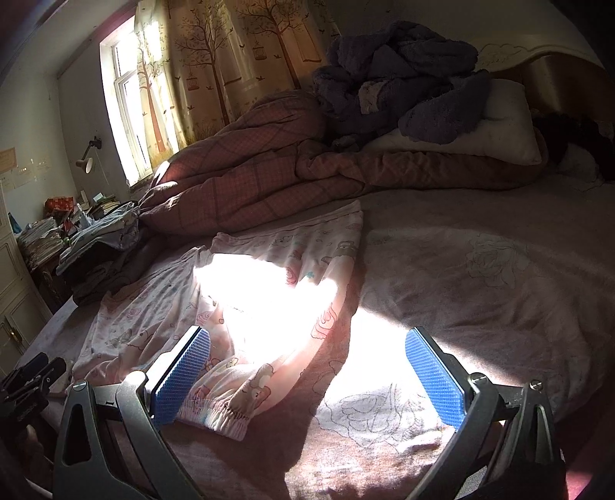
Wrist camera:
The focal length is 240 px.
Depth to the surface at (473,344), please. A rough figure will do. Answer in a sentence. The z-distance from the camera to the surface at (473,344) is 11 cm.
Can you estimate how far the surface at (258,229) is from the surface at (263,158)? A rough figure will do. Answer in a sentence. As the crow flies, the surface at (263,158) to the surface at (258,229) is 19 cm.
Is it the surface at (263,158) or the surface at (335,336) that's farther from the camera? Answer in a sentence. Checking the surface at (263,158) against the surface at (335,336), the farther from the camera turns out to be the surface at (263,158).
What's nearer the camera in this picture, the surface at (258,229) or the surface at (434,229)? Answer in a sentence. Of the surface at (434,229) and the surface at (258,229), the one nearer the lens is the surface at (434,229).
